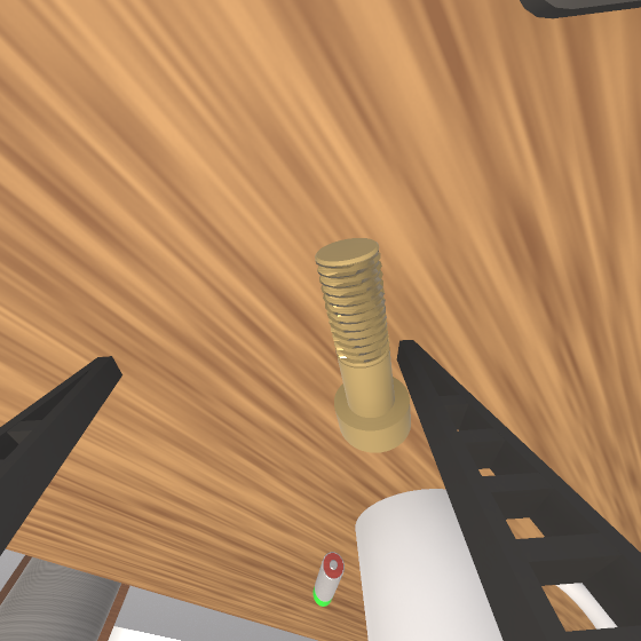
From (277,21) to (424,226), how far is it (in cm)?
5.4

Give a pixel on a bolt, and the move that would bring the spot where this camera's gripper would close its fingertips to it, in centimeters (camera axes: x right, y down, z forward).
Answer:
[362,347], offset (3.1, -0.6, -2.3)

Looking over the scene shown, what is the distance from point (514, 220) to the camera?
7.9 cm

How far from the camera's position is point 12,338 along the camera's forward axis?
0.094 metres

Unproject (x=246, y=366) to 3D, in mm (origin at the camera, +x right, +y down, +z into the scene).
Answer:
(-26, 17, 104)

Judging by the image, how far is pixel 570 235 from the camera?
82mm

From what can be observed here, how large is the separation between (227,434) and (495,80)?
5.51 inches

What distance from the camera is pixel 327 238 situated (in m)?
0.080

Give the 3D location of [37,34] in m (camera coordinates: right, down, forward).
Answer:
(-0.056, -0.056, 0.057)

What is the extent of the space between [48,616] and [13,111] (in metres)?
0.386

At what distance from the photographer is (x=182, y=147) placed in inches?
2.66

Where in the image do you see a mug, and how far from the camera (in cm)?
(429, 575), 12.3 cm

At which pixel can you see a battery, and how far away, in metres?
(329, 578), 0.177 metres

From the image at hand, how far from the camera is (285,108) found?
0.211 ft

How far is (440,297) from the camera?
0.298 feet

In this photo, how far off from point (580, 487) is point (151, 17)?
0.247 m

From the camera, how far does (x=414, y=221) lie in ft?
0.257
